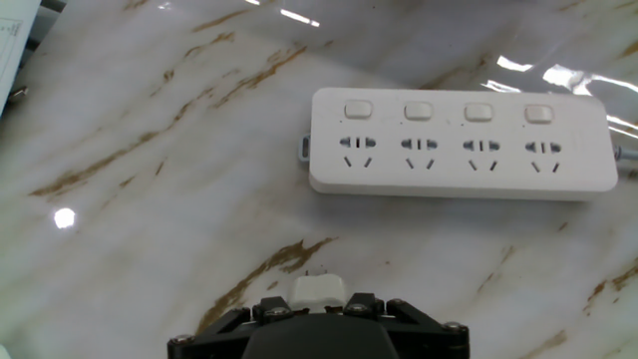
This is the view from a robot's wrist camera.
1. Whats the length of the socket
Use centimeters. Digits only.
20.7
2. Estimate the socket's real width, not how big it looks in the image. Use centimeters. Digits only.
7.7
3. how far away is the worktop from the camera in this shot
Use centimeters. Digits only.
32.2
